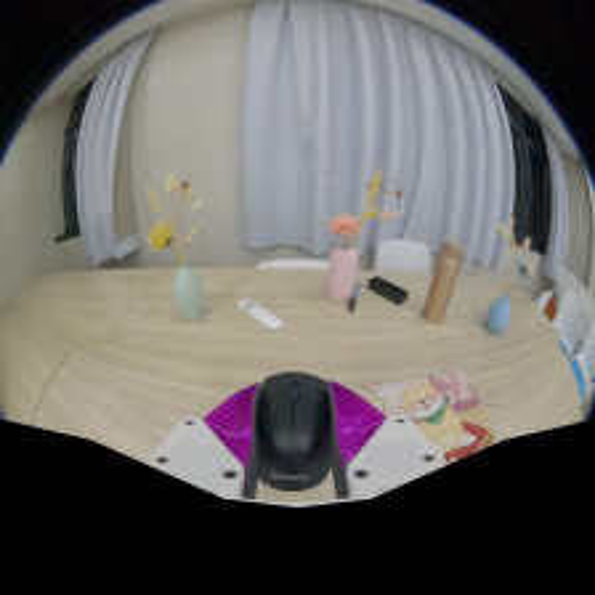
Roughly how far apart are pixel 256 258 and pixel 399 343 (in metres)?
0.921

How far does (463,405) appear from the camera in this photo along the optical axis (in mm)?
310

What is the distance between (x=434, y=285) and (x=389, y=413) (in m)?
0.334

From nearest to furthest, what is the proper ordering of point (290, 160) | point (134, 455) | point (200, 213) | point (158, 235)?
point (134, 455), point (158, 235), point (290, 160), point (200, 213)

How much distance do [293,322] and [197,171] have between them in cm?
94.2

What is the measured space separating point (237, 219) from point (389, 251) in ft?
2.544

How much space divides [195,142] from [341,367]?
1.170 m

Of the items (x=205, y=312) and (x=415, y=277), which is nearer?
(x=205, y=312)

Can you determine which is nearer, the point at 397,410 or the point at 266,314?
the point at 397,410

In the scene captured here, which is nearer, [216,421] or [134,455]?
[216,421]

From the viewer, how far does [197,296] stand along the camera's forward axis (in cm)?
49.0

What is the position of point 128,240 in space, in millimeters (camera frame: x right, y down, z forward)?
(-945, -314, 1013)

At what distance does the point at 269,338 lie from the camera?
0.484 meters

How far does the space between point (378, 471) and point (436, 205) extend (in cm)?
132.7

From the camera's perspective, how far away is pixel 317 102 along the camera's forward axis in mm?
700

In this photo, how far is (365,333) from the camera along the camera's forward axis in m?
0.506

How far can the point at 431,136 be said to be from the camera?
0.784 metres

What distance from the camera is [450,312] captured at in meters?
0.582

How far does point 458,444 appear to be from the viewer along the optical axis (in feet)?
0.796

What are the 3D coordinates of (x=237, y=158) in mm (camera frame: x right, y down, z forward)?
(-287, -660, 940)

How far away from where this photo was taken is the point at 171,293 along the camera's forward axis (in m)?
0.632

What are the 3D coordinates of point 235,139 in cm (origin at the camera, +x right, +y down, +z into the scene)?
(-29.9, -74.7, 88.9)

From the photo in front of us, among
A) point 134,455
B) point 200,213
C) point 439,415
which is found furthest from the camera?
point 200,213
